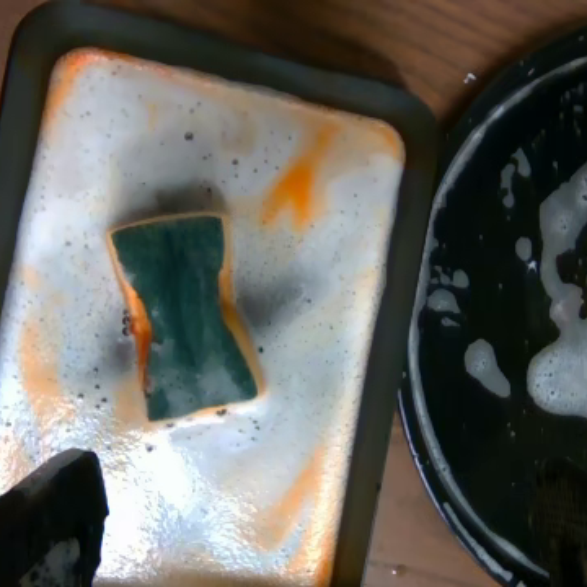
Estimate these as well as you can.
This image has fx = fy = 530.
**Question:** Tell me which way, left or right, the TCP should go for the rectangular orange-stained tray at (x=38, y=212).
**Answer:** left

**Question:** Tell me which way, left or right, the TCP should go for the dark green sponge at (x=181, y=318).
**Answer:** left

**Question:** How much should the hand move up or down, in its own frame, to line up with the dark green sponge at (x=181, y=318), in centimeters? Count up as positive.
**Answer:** -4.1

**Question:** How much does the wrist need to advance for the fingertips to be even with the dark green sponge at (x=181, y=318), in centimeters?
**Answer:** 13.5

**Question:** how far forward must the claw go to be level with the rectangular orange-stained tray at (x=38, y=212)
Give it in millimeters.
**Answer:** 164

